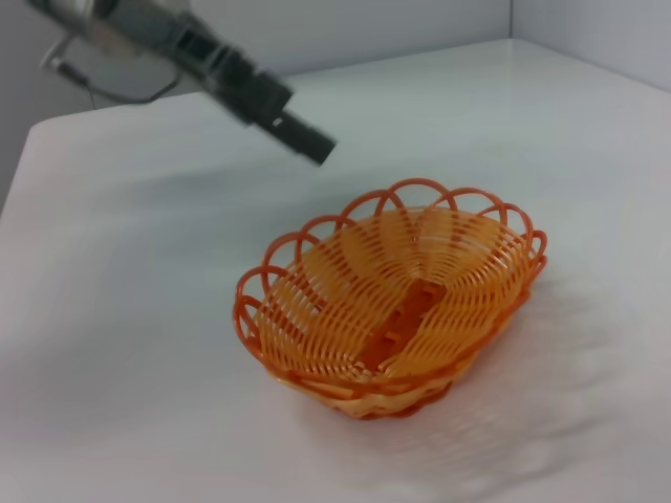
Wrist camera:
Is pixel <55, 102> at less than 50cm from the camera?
No.

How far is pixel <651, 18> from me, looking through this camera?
Maybe 60.0cm.

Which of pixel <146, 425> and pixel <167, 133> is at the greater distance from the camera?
Farther: pixel <167, 133>

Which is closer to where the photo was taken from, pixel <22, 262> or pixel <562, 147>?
Pixel <22, 262> sits closer.

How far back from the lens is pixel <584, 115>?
53.9cm, roughly.

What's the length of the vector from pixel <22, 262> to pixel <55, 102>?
Estimated: 52.4cm.

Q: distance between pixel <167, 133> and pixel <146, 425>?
Straight line: 40.4cm.

